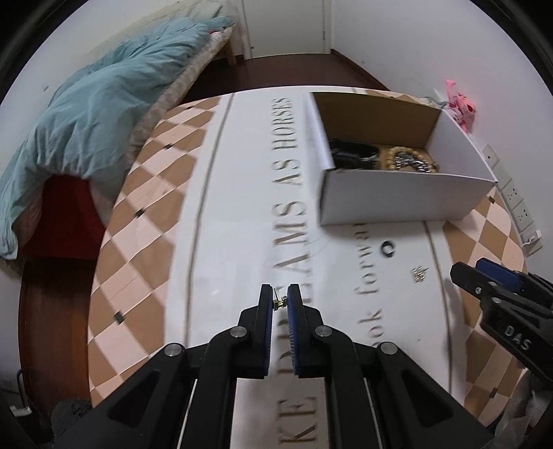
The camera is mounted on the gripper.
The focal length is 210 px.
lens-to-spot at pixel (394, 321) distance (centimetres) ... 14
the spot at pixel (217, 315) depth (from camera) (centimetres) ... 15
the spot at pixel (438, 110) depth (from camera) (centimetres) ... 17
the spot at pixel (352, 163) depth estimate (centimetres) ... 18
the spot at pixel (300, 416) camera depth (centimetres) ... 11
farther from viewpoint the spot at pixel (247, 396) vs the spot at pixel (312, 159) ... spot at pixel (312, 159)
